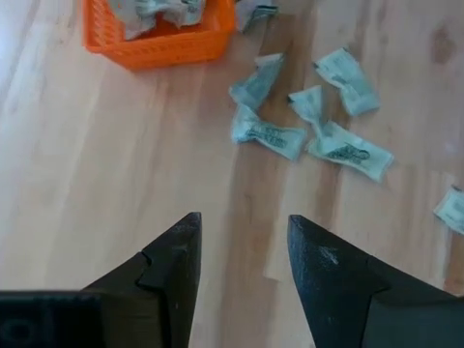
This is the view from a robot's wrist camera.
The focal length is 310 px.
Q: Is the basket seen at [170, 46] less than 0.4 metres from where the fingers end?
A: Yes
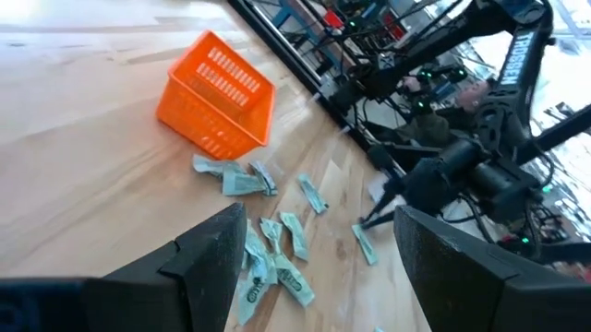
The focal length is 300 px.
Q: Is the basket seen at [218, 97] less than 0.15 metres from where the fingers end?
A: No
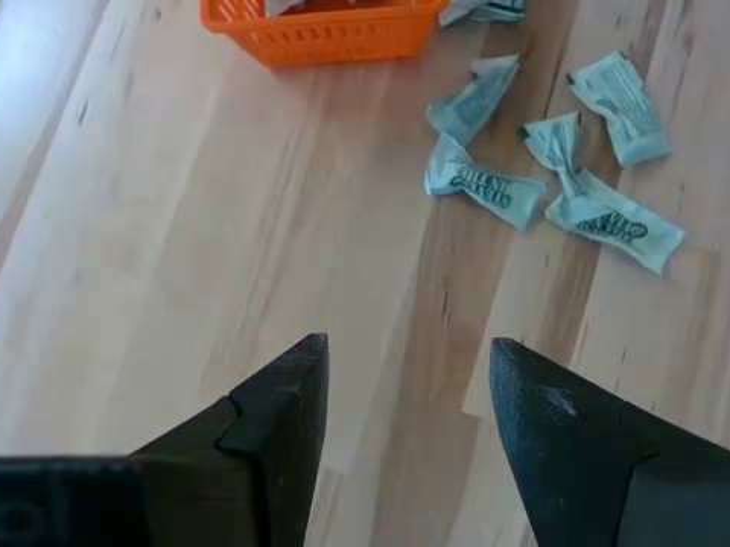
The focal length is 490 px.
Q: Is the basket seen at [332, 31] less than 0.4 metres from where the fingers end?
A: Yes
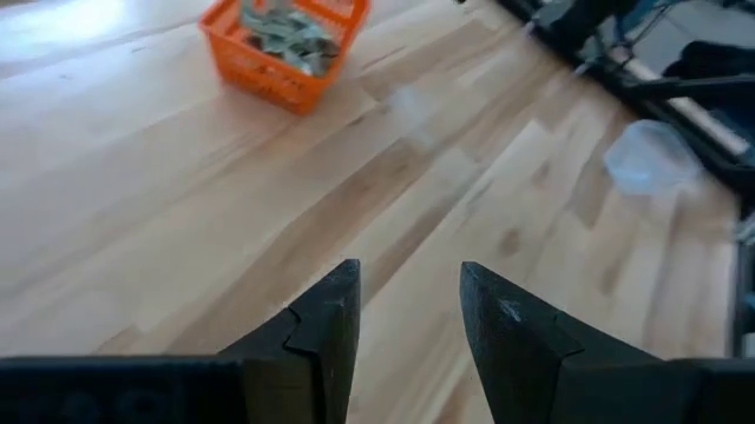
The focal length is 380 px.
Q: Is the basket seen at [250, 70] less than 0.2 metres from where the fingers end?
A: No
